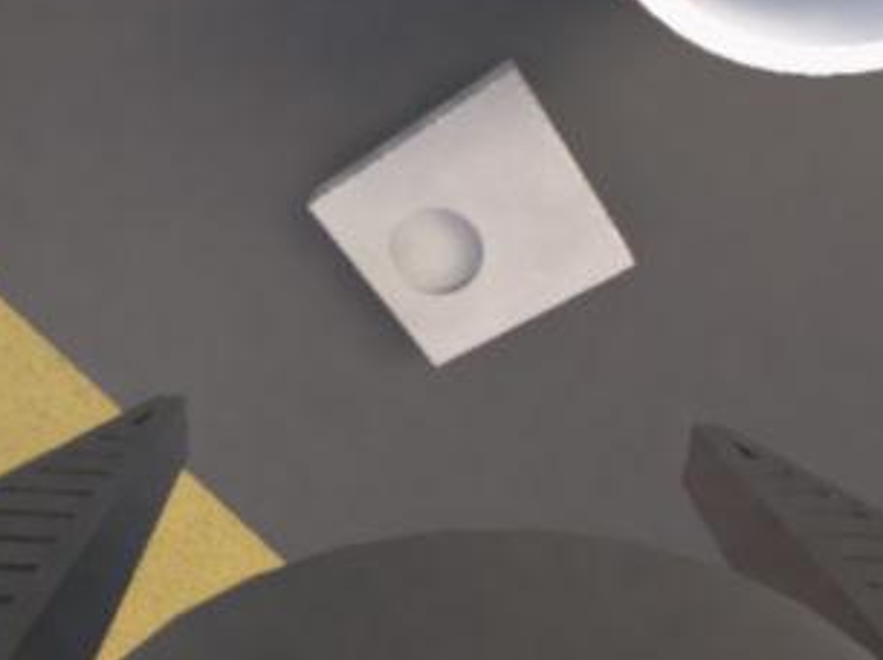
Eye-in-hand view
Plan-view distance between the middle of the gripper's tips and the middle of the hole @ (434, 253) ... 1.1 centimeters
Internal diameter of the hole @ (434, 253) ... 2.7 centimeters
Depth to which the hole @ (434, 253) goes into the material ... 0.5 centimeters
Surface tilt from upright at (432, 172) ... 90°
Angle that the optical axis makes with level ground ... 57°
